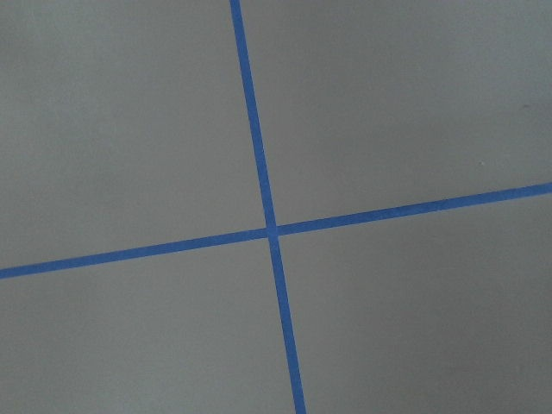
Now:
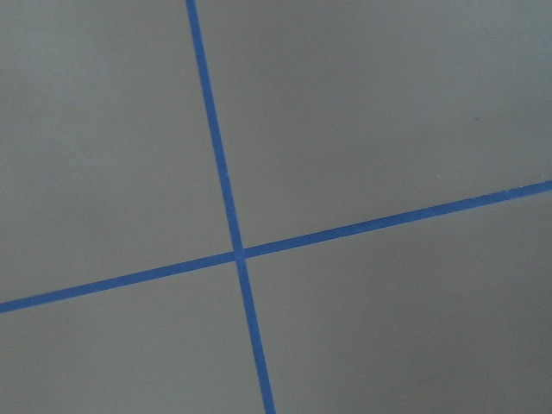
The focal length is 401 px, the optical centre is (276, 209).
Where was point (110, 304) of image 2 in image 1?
[137, 274]
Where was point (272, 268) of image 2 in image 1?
[305, 247]
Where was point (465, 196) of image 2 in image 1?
[510, 185]
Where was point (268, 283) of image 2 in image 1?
[300, 262]
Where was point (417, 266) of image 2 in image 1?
[455, 254]
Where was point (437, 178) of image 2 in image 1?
[483, 165]
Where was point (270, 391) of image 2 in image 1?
[296, 371]
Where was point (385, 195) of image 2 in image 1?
[428, 179]
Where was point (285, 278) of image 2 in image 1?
[318, 258]
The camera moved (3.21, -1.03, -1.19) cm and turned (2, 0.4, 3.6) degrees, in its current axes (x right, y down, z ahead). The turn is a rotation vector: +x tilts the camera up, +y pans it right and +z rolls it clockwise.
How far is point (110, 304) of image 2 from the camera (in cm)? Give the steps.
In image 1: (137, 274)
Lens distortion: small
With the camera's turn undone = (137, 274) rotated by (-2, -0.4, -3.6) degrees = (138, 297)
Disparity in x = 138 − 110 = 28 px
Pixels from centre = 138 − 276 = -138 px
Depth = (focal length × move right − pixels from centre × move ahead) / disparity = (401 × 3.21 − (-138) × (-1.19)) / 28 = (1287.21 − 164.22) / 28 = 1122.99 / 28 = 40.1 cm
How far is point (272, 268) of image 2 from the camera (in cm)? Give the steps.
In image 1: (305, 247)
Lens distortion: small
With the camera's turn undone = (305, 247) rotated by (-2, -0.4, -3.6) degrees = (305, 259)
Disparity in x = 305 − 272 = 33 px
Pixels from centre = 305 − 276 = 29 px
Depth = (focal length × move right − pixels from centre × move ahead) / disparity = (401 × 3.21 − 29 × (-1.19)) / 33 = (1287.21 − (-34.51)) / 33 = 1321.72 / 33 = 40.1 cm
